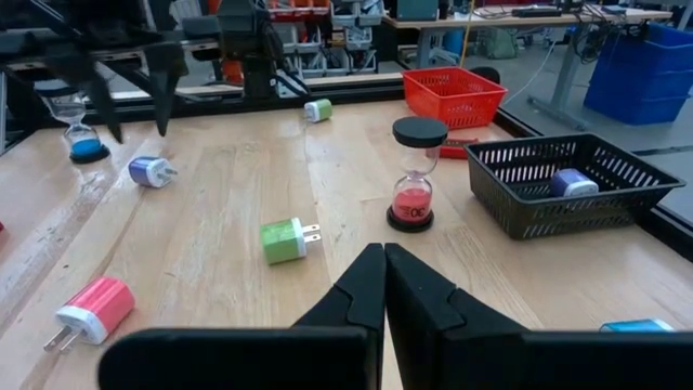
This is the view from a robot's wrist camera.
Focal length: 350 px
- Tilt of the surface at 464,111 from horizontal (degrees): 85
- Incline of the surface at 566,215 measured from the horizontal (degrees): 84
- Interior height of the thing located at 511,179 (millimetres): 49
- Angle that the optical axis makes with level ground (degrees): 34
